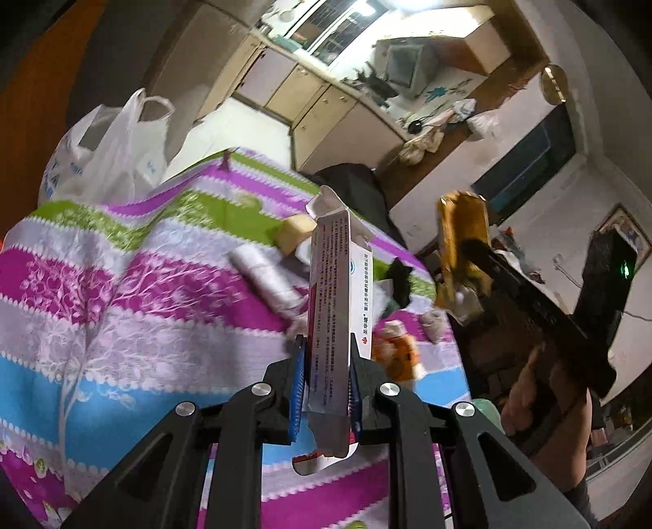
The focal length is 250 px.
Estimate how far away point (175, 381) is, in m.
0.147
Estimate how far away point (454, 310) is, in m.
0.200
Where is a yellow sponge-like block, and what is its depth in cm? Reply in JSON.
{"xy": [295, 228], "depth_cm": 29.3}
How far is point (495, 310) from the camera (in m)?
1.100
